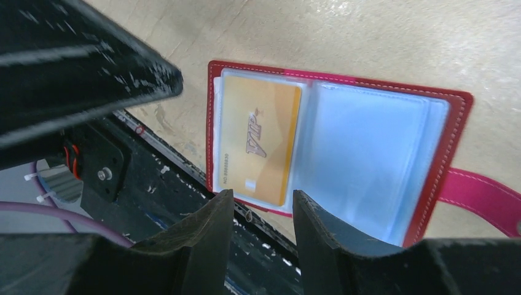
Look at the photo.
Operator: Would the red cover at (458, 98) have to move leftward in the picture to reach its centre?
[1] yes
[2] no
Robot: [1]
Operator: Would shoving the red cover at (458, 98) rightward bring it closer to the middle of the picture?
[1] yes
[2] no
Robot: [2]
